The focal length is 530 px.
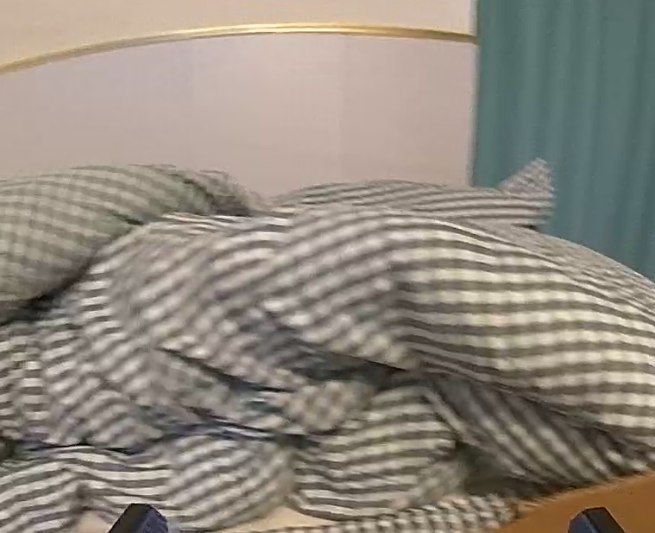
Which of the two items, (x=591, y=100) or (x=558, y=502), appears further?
(x=591, y=100)

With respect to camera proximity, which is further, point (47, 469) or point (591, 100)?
point (591, 100)

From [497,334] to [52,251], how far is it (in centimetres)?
44.0

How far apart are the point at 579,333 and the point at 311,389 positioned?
0.835ft

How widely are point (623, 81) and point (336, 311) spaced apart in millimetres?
1485

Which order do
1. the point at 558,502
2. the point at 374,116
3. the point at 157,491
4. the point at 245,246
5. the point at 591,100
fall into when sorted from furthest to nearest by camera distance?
the point at 591,100
the point at 374,116
the point at 157,491
the point at 245,246
the point at 558,502

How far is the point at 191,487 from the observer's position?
1.696 feet

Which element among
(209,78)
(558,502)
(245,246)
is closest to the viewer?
(558,502)

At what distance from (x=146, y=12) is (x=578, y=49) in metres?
1.184

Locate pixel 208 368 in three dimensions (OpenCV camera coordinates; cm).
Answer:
(-11.1, 9.1, 47.9)

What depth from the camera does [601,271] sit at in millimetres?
537

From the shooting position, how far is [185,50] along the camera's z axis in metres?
1.189

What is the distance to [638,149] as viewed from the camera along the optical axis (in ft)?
5.034

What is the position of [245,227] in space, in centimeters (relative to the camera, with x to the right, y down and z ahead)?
(-7.5, -3.7, 48.7)

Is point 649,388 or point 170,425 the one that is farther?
point 170,425

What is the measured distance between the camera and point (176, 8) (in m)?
1.150

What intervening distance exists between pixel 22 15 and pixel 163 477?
1.189 m

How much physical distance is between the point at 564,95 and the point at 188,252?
1.349m

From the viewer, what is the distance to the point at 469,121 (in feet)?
4.428

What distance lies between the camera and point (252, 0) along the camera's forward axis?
1.175m

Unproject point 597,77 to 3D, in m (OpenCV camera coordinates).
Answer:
(0.801, -0.616, 1.419)

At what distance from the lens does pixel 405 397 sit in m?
0.532

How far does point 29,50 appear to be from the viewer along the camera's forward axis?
110.9cm
